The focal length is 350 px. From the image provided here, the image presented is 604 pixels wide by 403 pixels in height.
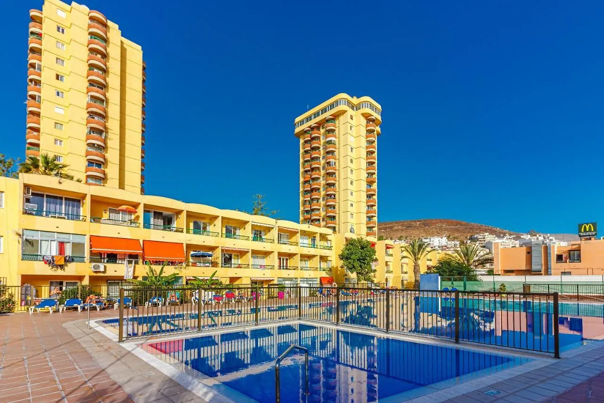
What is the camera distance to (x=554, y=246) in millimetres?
50656

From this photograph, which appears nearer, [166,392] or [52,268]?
[166,392]

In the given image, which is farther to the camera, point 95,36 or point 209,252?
point 95,36

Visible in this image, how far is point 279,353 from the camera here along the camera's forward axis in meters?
9.75

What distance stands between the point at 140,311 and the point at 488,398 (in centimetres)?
1767

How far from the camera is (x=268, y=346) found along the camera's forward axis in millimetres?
10531

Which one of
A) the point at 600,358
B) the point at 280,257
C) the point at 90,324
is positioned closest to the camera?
the point at 600,358

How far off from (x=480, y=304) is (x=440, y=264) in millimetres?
25084

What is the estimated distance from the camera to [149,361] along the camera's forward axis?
25.0ft

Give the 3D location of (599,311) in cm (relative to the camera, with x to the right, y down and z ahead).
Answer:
(1854, 685, 2195)

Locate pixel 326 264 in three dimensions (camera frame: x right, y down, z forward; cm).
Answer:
(349, 900, 5053)

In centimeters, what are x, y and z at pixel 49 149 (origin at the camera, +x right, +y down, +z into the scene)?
(-3017, -620, 4206)

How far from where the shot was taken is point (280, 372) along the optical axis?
7879mm

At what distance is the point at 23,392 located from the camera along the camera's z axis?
5730 mm

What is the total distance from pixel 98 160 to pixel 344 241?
34336mm

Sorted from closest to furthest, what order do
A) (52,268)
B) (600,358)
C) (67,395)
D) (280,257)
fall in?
1. (67,395)
2. (600,358)
3. (52,268)
4. (280,257)

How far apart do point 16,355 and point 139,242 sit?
22.3 metres

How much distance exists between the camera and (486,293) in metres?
9.09

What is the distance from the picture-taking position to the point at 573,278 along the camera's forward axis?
40.2m

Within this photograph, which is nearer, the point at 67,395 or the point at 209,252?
the point at 67,395

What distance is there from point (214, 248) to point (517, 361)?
31.7 metres

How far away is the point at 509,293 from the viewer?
8.48 metres

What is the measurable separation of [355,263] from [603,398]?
39616 mm
